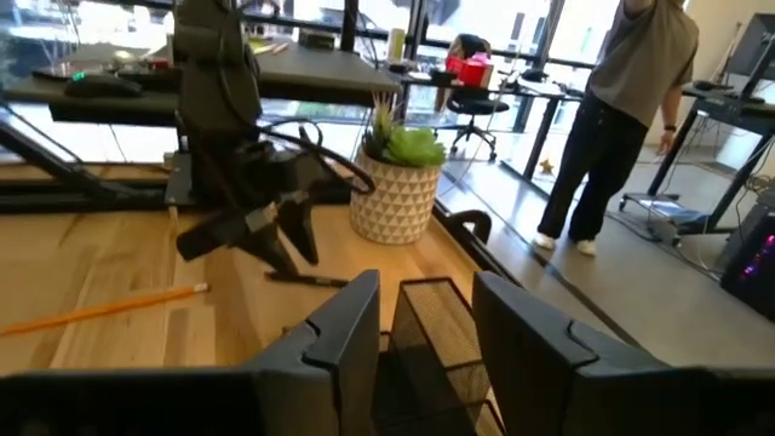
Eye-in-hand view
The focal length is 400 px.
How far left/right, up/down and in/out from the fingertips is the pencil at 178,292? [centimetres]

Left by 25.1 cm, down by 17.4 cm and forward by 28.2 cm

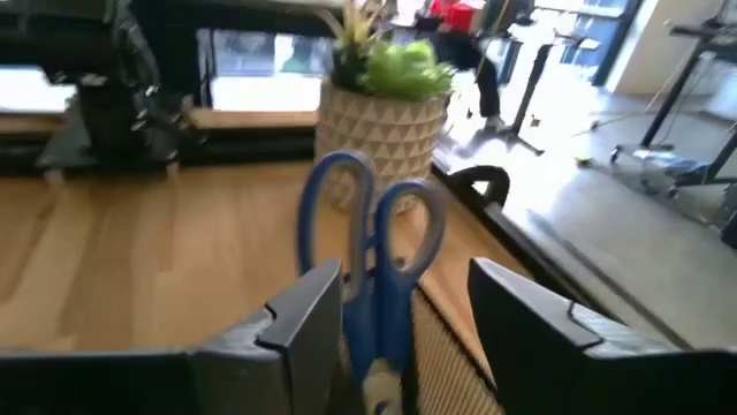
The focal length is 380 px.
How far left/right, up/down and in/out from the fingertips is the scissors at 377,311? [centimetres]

Left by 1.0 cm, down by 4.5 cm and forward by 4.2 cm

